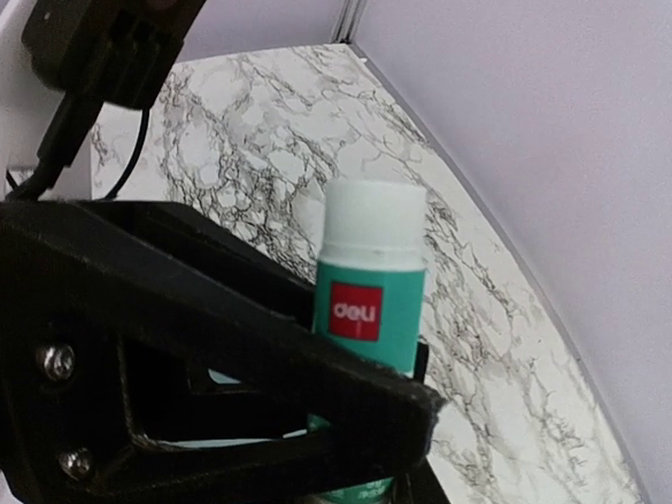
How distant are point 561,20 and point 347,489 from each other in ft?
1.772

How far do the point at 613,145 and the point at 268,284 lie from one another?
482 mm

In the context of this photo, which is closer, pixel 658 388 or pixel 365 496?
pixel 365 496

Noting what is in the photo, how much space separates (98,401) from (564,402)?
545 mm

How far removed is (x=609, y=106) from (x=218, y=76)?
0.555 m

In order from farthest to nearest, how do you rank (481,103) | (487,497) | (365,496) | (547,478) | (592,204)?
1. (481,103)
2. (592,204)
3. (547,478)
4. (487,497)
5. (365,496)

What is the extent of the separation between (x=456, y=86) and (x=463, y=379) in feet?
1.429

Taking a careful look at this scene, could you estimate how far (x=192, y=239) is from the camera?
91 millimetres

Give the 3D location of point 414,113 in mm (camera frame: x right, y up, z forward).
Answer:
(135, 240, 648)

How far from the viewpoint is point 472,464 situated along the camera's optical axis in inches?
14.77

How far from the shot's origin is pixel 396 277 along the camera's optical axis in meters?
0.062

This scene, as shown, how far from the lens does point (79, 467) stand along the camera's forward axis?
0.183ft

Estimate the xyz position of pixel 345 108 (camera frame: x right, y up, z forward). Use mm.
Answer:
(15, 226, 599)

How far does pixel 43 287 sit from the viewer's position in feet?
0.162

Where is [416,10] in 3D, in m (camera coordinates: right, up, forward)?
(0.136, 0.409, 0.579)

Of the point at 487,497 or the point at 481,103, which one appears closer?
the point at 487,497

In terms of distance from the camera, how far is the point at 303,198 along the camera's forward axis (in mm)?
488

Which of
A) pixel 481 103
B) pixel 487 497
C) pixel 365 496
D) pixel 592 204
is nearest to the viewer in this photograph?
pixel 365 496

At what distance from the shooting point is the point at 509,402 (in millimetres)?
424

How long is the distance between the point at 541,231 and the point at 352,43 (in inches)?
20.78

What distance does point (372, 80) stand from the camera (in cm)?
65.7

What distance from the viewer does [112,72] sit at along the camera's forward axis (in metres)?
0.069

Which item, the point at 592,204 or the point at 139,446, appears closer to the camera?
the point at 139,446
